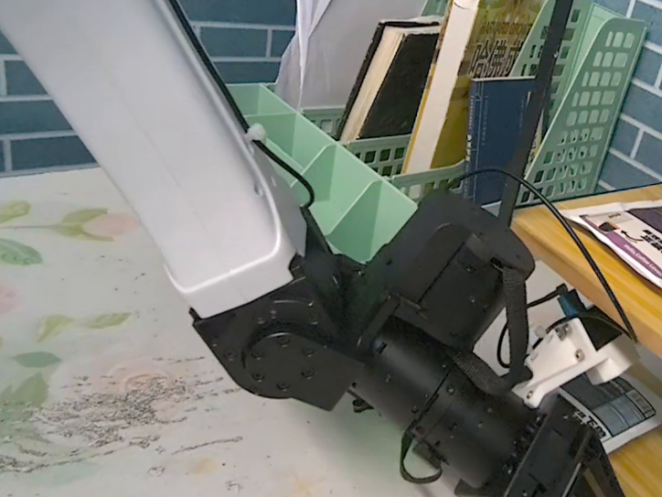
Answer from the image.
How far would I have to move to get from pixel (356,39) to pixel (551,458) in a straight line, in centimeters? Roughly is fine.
53 cm
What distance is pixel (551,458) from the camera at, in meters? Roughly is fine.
0.35 m
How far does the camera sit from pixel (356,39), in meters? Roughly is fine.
0.74 m
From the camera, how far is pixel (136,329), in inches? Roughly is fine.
22 in
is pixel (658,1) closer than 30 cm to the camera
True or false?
false
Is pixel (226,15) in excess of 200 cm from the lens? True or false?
false
